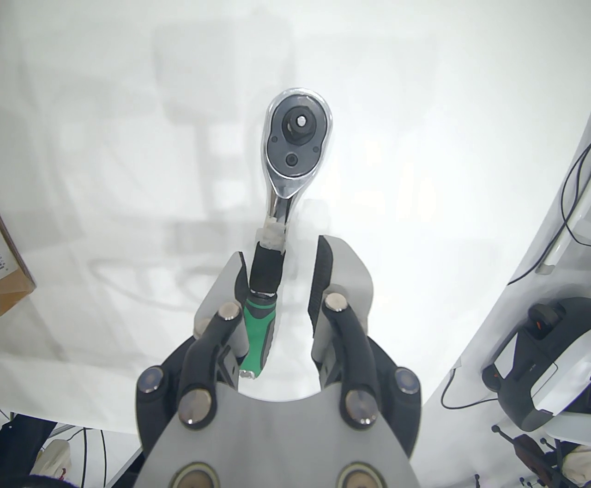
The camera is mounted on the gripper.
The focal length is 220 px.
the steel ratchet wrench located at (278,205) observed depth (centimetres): 12.1
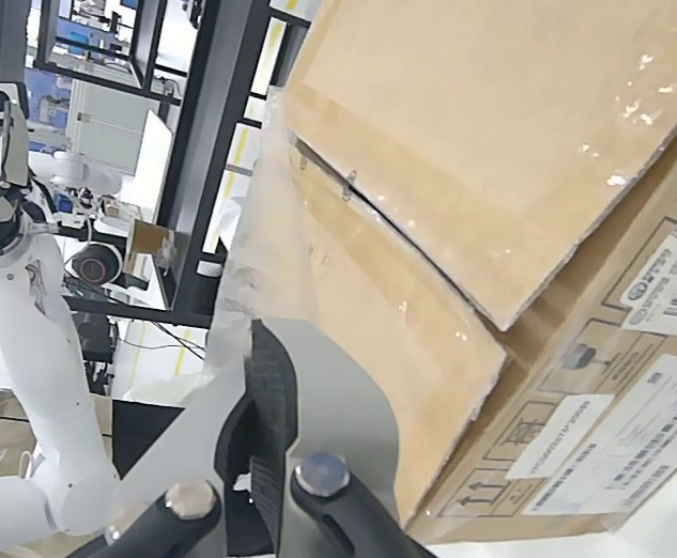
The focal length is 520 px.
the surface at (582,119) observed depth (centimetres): 19.1
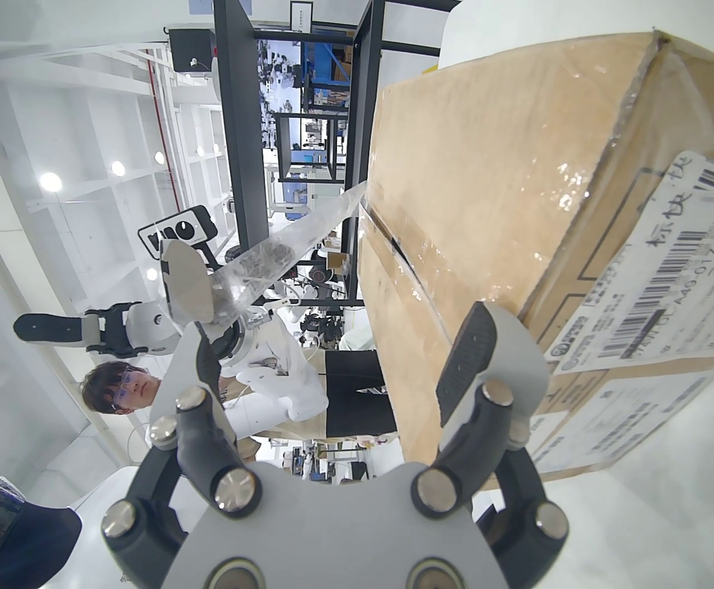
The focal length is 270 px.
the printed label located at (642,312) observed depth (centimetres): 9.7
